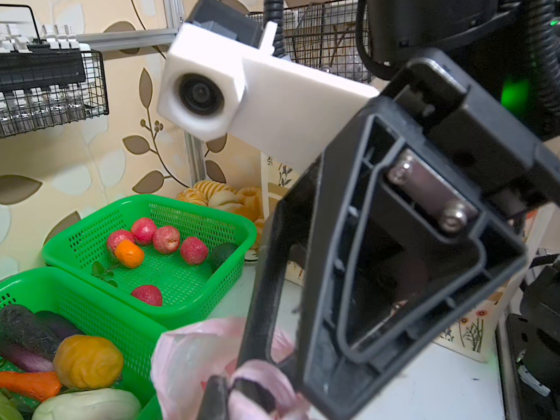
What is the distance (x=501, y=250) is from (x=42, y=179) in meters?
0.665

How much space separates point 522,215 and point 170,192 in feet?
2.757

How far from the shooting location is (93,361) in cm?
35.7

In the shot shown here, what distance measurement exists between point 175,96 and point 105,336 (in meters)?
0.424

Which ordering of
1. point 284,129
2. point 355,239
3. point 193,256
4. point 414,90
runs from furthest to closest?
point 193,256, point 284,129, point 414,90, point 355,239

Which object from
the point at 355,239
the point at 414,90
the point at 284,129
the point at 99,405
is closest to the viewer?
the point at 355,239

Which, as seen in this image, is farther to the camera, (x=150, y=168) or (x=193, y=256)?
(x=150, y=168)

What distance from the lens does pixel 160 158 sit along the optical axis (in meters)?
0.800

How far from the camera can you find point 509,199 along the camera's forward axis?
11.6 centimetres

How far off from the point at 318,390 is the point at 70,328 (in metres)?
0.505

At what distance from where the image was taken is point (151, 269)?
0.609 m

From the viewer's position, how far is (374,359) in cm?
8.2

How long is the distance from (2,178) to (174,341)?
549 mm

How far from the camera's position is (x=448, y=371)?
449 mm

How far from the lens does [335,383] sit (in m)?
0.075

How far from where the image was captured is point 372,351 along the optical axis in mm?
82

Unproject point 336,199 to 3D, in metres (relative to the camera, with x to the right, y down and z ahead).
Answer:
(0.015, -0.003, 0.094)

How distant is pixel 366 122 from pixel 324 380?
0.227 feet

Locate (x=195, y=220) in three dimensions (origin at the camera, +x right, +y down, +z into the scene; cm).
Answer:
(-18.3, 2.1, 64.0)

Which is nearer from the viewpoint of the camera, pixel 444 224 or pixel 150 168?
pixel 444 224

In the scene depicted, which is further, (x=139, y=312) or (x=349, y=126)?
(x=139, y=312)

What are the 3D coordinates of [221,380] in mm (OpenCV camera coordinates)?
(-17, 45, 85)

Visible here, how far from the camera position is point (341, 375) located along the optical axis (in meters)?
0.077
